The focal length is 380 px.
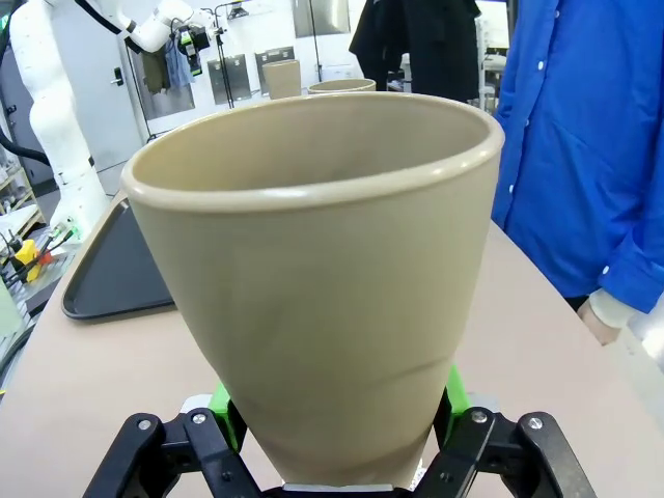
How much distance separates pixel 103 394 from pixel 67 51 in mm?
4331

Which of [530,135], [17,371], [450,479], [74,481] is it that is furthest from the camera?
[530,135]

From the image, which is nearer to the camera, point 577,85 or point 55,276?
point 577,85

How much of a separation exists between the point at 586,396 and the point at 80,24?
15.096 feet

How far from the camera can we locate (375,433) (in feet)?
0.292

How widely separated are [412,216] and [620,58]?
0.489m

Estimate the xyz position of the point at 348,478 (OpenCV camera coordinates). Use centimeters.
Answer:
(0.5, 7.0, 10.6)

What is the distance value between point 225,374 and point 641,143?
522 mm

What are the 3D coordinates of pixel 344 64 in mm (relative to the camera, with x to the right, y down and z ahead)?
(127, -2172, 3877)

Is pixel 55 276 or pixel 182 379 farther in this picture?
pixel 55 276

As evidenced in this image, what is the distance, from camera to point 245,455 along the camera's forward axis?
0.762ft

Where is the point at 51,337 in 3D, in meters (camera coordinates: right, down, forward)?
(-0.328, 0.093, 0.344)

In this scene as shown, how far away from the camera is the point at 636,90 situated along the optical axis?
0.319m

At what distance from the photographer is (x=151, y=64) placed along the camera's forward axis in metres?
3.185

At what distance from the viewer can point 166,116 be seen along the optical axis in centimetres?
365.0

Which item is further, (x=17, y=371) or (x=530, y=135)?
(x=530, y=135)

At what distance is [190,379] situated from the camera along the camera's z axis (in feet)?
0.960

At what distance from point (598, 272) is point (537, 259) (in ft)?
0.334

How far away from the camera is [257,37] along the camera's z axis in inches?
135.47

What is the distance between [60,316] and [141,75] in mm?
3920

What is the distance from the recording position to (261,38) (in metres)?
3.458

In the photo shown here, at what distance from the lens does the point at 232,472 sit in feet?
0.252

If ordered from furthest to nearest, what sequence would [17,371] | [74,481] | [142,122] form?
[142,122] > [17,371] > [74,481]
